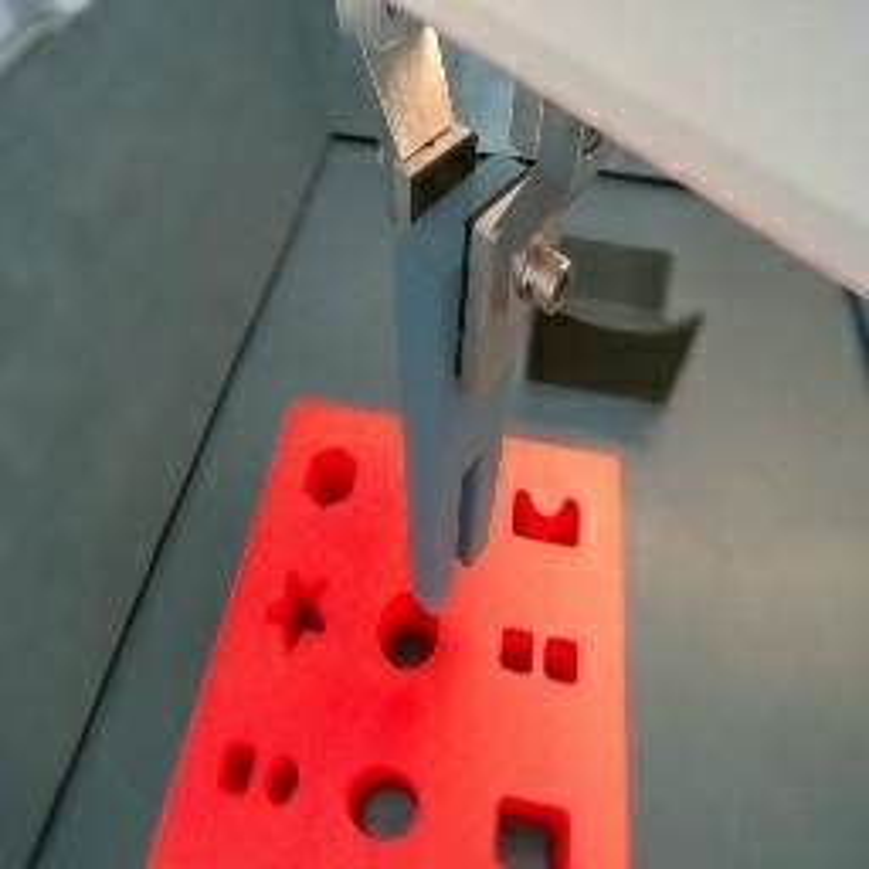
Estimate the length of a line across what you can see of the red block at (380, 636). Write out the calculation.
Actual size ≈ 23.0 cm
Endpoints: (222, 636), (622, 636)
Apparent size = 622 - 222 = 400 px
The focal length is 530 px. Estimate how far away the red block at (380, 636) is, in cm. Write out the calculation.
Depth = focal length * actual size / apparent size = 530 * 23.0 / 400 = 30.5 cm
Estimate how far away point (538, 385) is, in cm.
45.0
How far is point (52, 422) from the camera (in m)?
0.336
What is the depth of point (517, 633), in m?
0.307
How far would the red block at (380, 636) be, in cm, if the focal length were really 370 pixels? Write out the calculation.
Depth = focal length * actual size / apparent size = 370 * 23.0 / 400 = 21.3 cm
